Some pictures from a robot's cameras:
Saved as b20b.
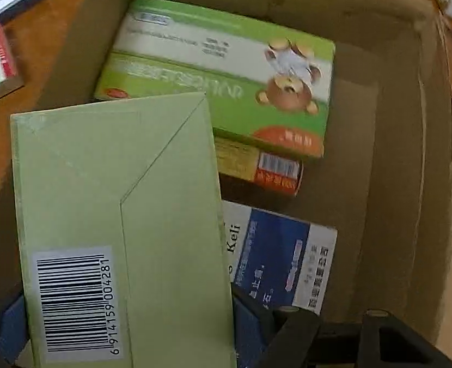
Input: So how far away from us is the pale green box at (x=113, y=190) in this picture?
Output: 10.8 centimeters
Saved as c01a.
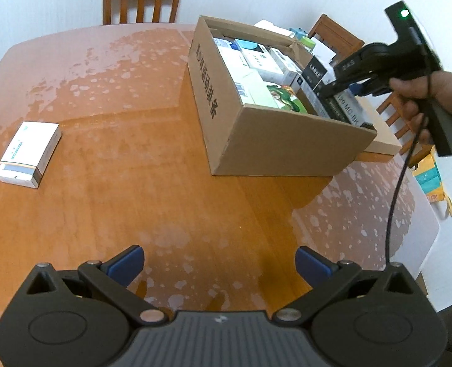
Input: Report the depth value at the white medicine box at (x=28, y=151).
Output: 19.3 centimeters
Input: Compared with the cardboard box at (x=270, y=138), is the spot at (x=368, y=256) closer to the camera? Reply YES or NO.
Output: NO
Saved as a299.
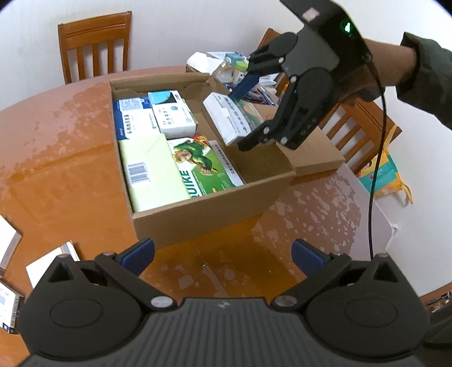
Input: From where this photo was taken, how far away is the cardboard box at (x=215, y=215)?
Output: 25.8 centimeters
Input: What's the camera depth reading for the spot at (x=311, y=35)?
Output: 15.8 centimeters
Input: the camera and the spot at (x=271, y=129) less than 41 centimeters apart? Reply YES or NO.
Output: YES
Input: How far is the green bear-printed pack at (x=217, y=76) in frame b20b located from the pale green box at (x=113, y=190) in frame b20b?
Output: 16.4 centimeters
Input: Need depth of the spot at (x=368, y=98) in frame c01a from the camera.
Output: 108.0 centimeters
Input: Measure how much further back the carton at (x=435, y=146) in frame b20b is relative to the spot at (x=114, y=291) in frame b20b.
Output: 11.3 centimeters
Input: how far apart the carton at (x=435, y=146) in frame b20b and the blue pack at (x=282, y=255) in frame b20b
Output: 11.3 centimeters
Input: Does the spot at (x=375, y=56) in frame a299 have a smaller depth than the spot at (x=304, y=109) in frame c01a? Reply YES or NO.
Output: YES
